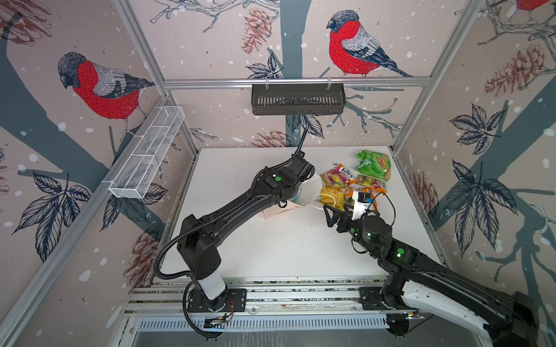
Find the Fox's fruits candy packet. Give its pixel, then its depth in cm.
(340, 175), 106.2 cm
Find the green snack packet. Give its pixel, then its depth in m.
(377, 164), 1.043 m
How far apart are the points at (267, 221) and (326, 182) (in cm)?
35.4
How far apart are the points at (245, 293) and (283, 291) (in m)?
0.139
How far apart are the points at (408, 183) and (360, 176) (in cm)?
28.9
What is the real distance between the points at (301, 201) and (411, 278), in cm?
47.7
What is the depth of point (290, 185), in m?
0.554
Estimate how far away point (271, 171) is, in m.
0.572
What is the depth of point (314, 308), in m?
0.732
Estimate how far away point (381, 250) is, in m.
0.550
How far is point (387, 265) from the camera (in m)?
0.549
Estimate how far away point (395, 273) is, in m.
0.542
